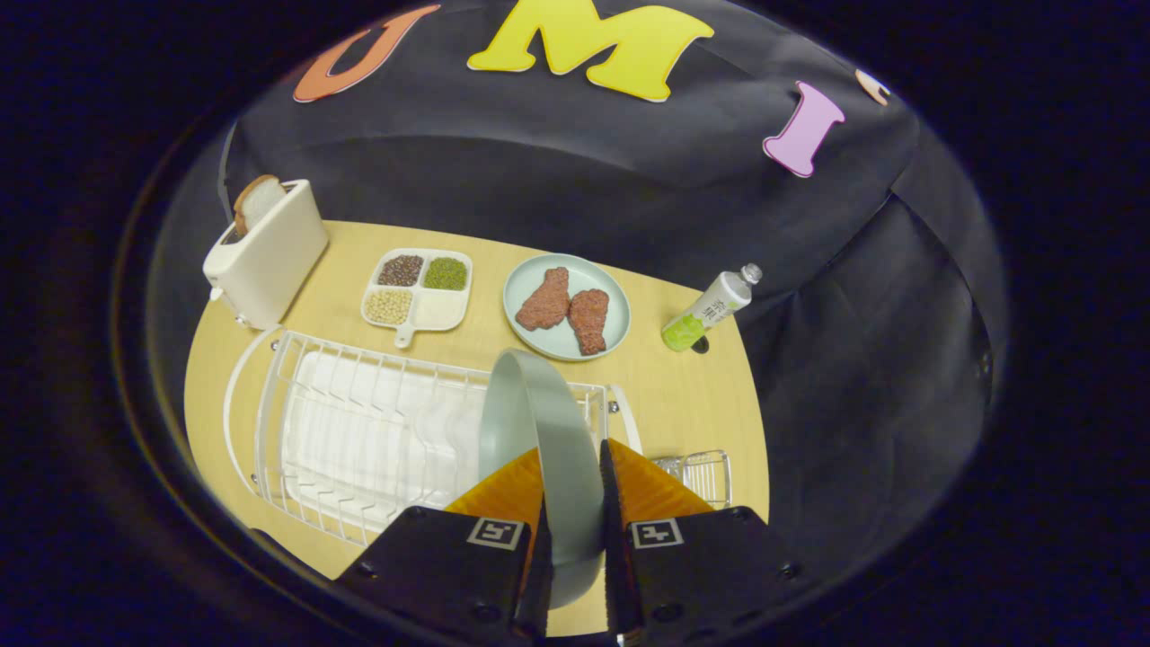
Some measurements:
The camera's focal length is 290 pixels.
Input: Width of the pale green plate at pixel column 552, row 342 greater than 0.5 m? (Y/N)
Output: N
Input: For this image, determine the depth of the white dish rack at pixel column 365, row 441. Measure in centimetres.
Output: 25.0 cm
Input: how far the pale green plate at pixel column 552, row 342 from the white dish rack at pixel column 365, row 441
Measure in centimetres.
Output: 31.6 cm
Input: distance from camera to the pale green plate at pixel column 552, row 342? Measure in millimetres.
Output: 433 mm
